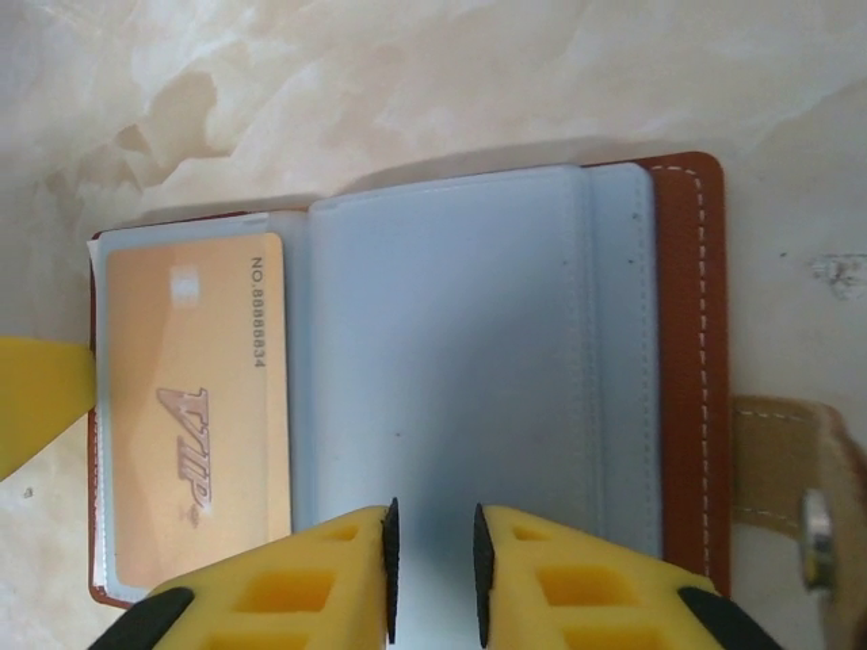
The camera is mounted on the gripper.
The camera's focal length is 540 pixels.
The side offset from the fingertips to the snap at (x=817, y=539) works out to 0.060m right.
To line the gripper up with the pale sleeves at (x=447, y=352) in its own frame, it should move 0.002m right and 0.025m up.
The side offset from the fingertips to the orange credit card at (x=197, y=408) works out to 0.056m left.
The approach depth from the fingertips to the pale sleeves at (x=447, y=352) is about 0.020m.
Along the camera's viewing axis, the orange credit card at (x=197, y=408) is 0.124m out.
